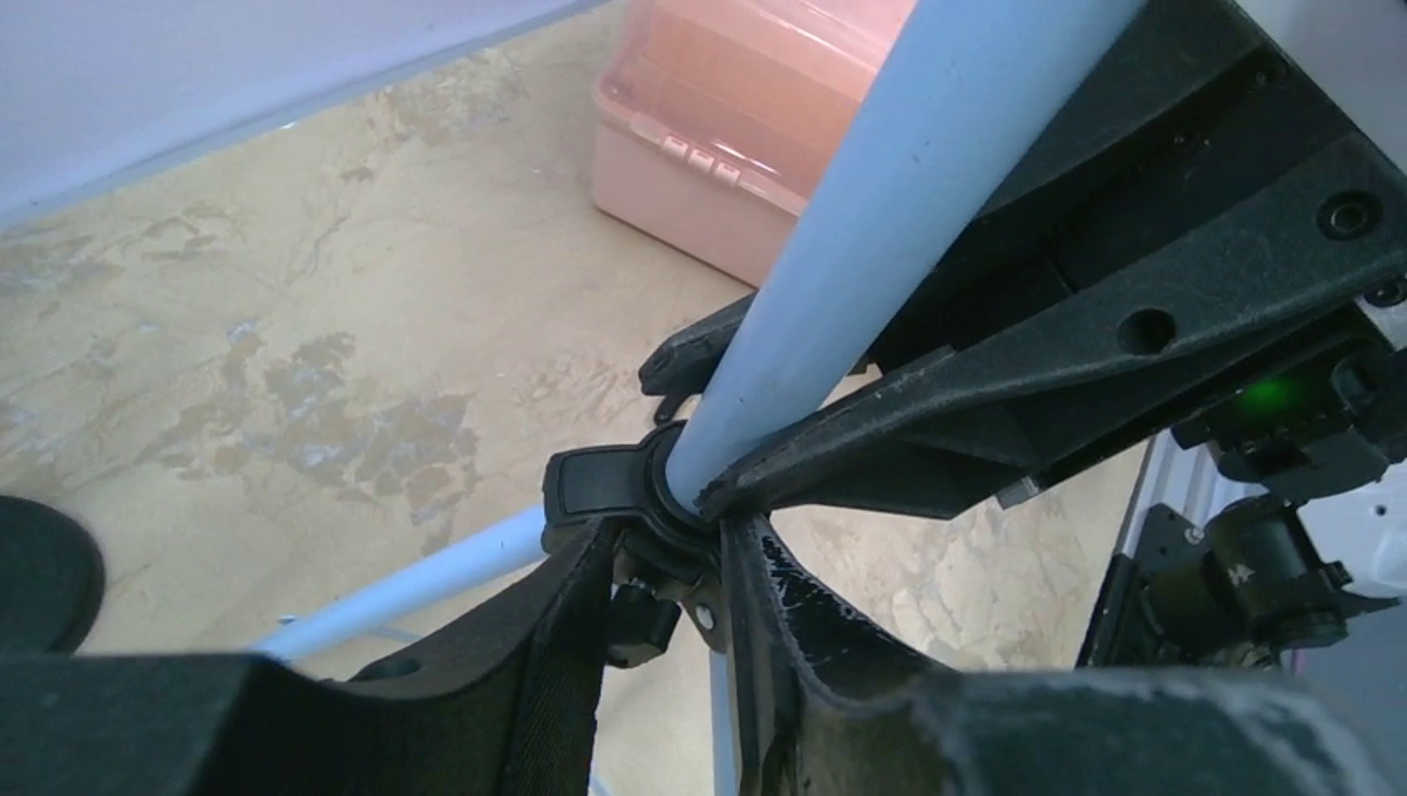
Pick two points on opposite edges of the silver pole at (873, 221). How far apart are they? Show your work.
Actual size ≈ 2.0 cm
Endpoints: (821, 180), (931, 267)
Size in pixels = √((931 − 821)² + (267 − 180)²) = 140 px
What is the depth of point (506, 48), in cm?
66.6
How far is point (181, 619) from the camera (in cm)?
34.9
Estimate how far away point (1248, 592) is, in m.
0.434
